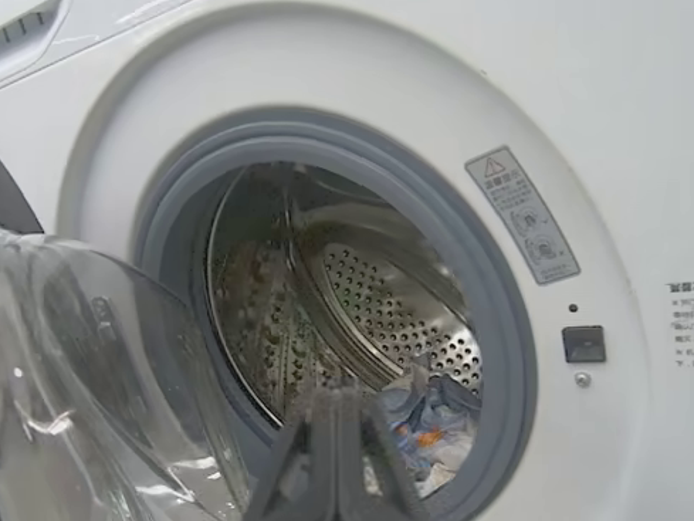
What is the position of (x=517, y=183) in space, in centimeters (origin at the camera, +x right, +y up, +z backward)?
(8.8, 3.9, -37.9)

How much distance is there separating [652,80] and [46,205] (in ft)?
1.42

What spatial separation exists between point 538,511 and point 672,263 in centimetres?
18.5

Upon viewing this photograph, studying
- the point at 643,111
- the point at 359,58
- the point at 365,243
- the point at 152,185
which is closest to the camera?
the point at 643,111

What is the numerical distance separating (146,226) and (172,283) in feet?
0.17

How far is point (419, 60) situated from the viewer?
38.2 centimetres

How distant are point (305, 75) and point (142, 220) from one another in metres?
0.18

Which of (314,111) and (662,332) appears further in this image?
(314,111)

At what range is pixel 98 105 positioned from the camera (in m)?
0.49

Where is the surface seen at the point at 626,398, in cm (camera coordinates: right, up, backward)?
(15.1, -7.5, -37.9)

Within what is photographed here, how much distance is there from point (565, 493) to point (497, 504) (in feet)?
0.16

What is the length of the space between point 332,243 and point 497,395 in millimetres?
466

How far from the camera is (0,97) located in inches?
21.03

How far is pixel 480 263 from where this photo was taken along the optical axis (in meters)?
0.40

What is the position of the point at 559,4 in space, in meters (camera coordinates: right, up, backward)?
(0.094, 0.113, -0.331)

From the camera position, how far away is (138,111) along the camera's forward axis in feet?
1.61

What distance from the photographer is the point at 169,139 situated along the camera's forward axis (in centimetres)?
48.7

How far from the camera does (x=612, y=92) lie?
33.0 centimetres

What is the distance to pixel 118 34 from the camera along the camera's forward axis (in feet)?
1.52

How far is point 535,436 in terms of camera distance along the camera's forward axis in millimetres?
416

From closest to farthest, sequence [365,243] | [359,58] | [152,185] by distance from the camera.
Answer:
1. [359,58]
2. [152,185]
3. [365,243]

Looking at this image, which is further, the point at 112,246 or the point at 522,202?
the point at 112,246

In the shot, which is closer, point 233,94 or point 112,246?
point 233,94
